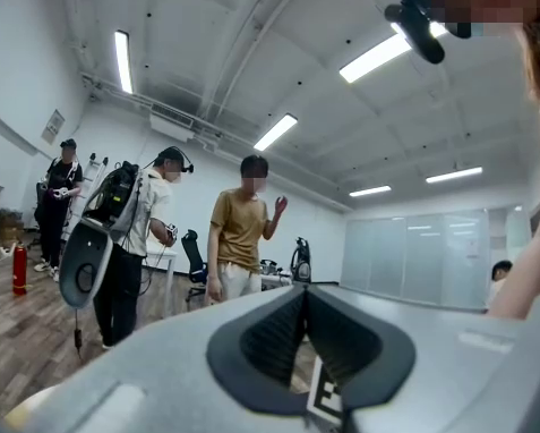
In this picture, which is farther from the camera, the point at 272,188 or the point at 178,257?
the point at 272,188

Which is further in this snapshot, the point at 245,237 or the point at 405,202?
the point at 405,202

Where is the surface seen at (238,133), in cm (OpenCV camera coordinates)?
(-74.3, -183.2, 355.0)

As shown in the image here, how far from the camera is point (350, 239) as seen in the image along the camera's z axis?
4868mm

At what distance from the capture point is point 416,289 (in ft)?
9.507

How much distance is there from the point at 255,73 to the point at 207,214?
2.630 meters

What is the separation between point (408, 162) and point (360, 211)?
7.181 ft

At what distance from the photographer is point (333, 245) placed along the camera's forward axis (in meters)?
4.914

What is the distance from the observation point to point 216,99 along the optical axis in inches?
103.40

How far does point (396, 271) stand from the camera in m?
3.398

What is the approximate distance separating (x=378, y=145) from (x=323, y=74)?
204.3 centimetres

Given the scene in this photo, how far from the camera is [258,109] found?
281.7cm

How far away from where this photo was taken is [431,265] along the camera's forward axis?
8.919ft

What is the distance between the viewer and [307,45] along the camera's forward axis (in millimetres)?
1484

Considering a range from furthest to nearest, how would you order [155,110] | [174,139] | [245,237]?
1. [174,139]
2. [155,110]
3. [245,237]

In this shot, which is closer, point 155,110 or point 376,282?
point 155,110

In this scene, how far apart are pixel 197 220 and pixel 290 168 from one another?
8.006 feet

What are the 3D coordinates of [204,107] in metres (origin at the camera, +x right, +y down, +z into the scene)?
(-1.241, -1.931, 2.688)

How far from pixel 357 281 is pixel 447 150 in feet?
13.122

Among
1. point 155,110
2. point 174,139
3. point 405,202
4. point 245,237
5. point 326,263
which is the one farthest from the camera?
point 326,263

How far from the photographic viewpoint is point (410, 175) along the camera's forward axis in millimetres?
3529

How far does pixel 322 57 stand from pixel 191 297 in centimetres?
363.5

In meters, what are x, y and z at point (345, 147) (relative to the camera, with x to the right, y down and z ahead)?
(1.691, -1.553, 3.414)
